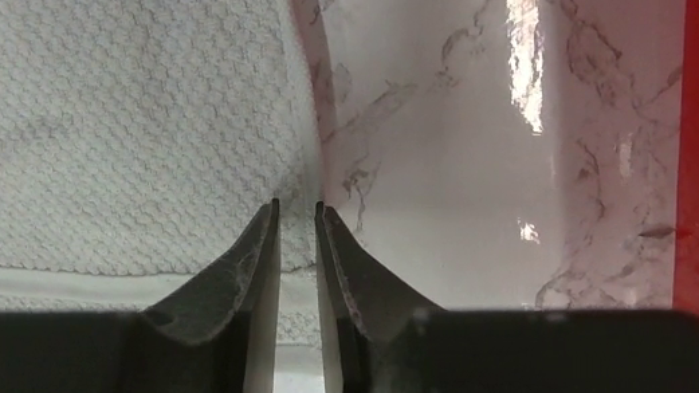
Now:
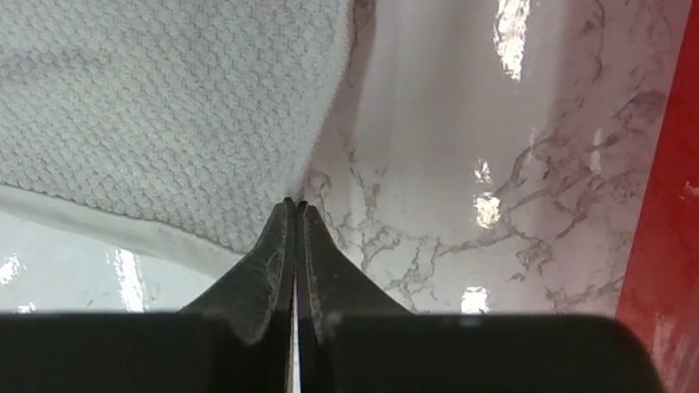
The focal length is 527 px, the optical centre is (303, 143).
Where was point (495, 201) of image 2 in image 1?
hidden
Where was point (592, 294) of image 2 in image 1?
out of view
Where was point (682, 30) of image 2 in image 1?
[676, 169]
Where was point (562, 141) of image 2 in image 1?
[579, 276]
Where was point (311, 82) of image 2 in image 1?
moved
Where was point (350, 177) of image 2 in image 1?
hidden
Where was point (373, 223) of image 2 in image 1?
hidden
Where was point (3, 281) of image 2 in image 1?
out of view
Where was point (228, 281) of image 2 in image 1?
on the gripper
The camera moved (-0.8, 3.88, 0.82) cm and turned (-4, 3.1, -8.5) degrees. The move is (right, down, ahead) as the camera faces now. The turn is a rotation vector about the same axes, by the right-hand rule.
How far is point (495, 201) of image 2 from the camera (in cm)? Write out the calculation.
Same point in image 1: hidden, so can't triangulate
Estimated depth ≈ 15.9 cm
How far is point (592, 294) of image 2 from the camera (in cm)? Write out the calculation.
Same point in image 1: out of view, so can't triangulate
Estimated depth ≈ 16.5 cm
